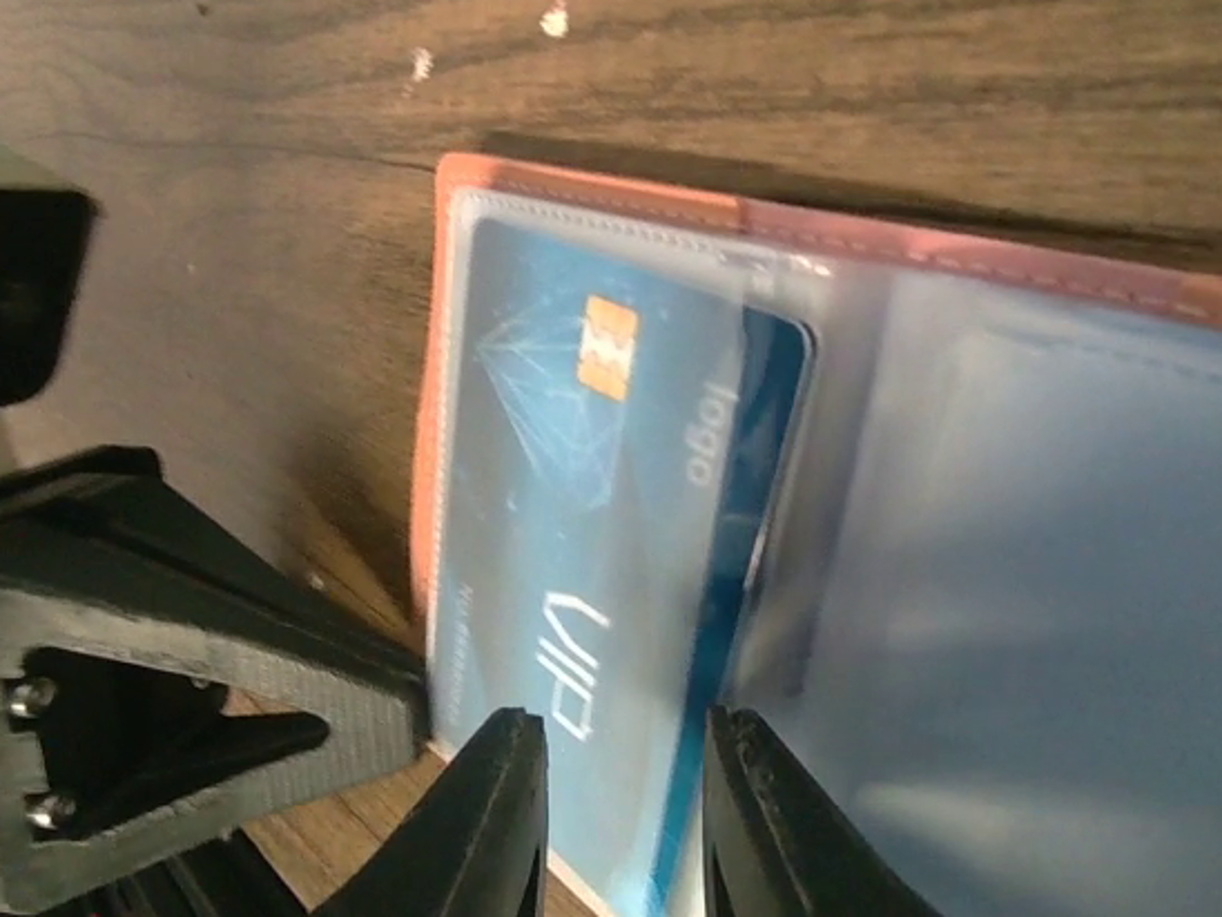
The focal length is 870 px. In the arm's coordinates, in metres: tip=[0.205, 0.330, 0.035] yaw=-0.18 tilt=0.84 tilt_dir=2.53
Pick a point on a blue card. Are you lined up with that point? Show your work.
Blue card: at (623, 413)
Going straight down, the gripper lands at: (693, 731)
Gap right in the picture: about -0.009 m
Gap up in the picture: about 0.037 m
Picture right, in the arm's axes = (cos(yaw), sin(yaw)) = (cos(-0.18), sin(-0.18)) = (0.984, -0.179)
Picture up, in the arm's axes = (-sin(yaw), cos(yaw)) = (0.179, 0.984)
Move = gap right * picture right + gap up * picture up = -0.009 * (0.984, -0.179) + 0.037 * (0.179, 0.984) = (-0.002, 0.038) m
Goal = tip + move = (0.205, 0.330) + (-0.002, 0.038) = (0.203, 0.368) m
Length of the move = sqrt((-0.002)^2 + 0.038^2) = 0.038 m
Lined up (within 0.02 m)? 0.038 >= 0.02, so no
